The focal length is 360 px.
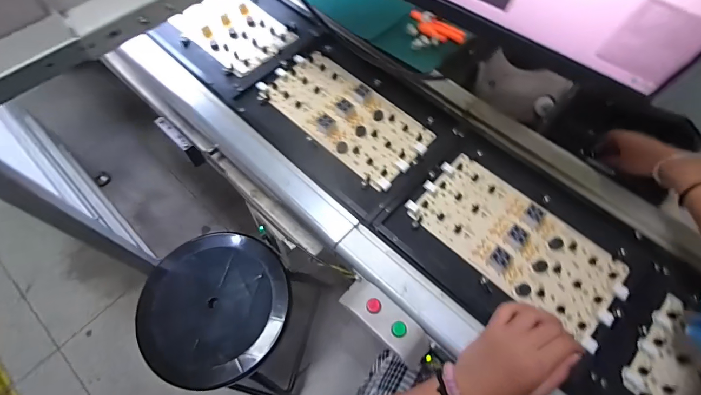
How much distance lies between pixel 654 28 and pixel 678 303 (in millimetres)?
344

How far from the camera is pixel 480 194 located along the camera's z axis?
1.622ft

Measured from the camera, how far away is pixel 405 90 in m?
0.569

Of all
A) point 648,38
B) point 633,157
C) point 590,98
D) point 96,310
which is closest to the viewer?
point 648,38

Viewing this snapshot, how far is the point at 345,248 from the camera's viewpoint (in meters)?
0.459

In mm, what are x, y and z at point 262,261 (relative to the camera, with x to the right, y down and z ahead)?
(-190, 139, 776)

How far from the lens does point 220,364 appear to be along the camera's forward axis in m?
0.672

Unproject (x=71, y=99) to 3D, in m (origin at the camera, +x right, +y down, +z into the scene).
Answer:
(-0.975, -0.344, 1.271)

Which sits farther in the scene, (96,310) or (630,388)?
(96,310)

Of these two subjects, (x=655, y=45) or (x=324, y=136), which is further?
(x=324, y=136)

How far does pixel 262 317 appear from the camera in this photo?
0.726 meters

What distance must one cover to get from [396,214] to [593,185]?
0.275 m

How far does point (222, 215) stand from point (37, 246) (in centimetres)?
60.8

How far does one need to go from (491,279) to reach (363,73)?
0.371 meters

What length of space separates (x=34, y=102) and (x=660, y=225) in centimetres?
161.8

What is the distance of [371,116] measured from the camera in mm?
552

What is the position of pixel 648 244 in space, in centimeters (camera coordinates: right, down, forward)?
(38.3, 6.0, 44.7)

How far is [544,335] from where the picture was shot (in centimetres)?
34.9

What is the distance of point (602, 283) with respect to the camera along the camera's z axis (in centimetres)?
43.5

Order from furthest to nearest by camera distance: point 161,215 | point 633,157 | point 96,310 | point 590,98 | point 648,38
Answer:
point 161,215 → point 96,310 → point 590,98 → point 633,157 → point 648,38

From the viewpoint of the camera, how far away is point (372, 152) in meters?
0.526

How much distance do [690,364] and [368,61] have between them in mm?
580
